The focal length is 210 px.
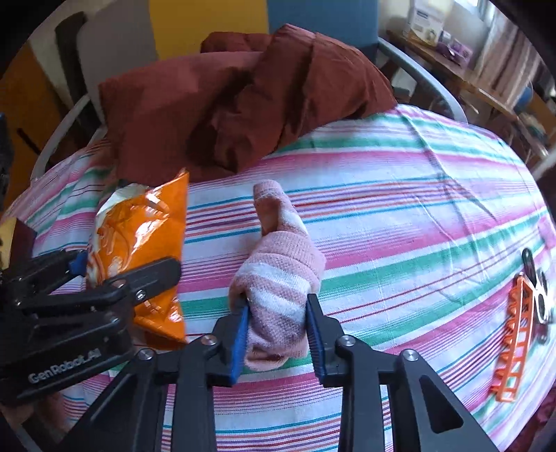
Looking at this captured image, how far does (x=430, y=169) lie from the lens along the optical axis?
0.170 meters

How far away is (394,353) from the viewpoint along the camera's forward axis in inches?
4.57

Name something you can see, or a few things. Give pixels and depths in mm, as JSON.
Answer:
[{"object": "striped cloth", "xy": [399, 216], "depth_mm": 153}, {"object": "dark red jacket", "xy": [243, 101], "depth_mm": 148}]

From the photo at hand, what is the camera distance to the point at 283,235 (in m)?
0.125

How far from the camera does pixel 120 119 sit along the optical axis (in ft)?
0.468

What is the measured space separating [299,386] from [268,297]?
68 mm

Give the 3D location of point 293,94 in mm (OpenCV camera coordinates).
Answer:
(15, -119, 146)

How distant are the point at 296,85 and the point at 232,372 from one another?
19.2 centimetres

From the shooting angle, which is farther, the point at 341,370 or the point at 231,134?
the point at 231,134

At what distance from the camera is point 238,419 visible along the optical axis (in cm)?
10.4

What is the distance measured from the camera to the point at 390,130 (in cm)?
19.0

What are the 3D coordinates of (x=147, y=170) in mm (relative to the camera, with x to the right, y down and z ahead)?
(-113, -62, 159)

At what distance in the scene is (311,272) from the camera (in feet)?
0.389

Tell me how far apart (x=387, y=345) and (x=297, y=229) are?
0.330 feet

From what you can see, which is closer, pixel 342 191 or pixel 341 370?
pixel 341 370

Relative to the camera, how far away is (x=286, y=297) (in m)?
0.106

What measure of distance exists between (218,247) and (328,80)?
164 mm

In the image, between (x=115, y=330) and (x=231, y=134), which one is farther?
(x=231, y=134)
